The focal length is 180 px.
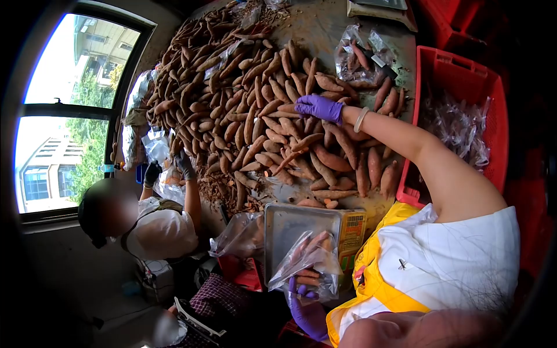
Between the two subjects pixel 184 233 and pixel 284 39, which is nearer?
pixel 184 233

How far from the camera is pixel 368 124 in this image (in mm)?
369

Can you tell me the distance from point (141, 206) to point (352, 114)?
90.1 cm

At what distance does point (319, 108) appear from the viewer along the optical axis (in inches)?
16.20

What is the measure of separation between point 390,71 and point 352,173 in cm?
40.5

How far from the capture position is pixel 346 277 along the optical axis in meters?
0.53

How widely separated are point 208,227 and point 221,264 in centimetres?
90.1

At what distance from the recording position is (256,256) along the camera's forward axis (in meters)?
0.72

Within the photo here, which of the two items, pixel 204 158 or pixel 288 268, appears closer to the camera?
pixel 288 268

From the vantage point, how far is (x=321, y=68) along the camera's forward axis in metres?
0.60

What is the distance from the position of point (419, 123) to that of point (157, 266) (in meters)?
2.29

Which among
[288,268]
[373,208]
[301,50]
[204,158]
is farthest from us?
[204,158]

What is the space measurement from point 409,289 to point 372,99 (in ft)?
1.88

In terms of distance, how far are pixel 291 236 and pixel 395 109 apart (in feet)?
1.81

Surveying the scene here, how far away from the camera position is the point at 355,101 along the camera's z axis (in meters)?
0.53

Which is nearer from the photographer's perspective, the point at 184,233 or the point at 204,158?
the point at 184,233

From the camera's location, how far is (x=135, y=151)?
83.7cm

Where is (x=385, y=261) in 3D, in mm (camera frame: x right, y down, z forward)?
(142, 128, 211)

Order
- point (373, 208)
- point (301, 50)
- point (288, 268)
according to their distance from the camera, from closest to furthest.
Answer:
point (288, 268) → point (373, 208) → point (301, 50)

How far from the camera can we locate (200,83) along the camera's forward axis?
0.70 metres

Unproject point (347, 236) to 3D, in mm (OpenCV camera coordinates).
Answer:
(191, 199, 526)

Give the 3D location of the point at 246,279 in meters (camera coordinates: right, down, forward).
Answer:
(-0.433, 1.091, 1.587)

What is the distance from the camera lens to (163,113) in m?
0.75
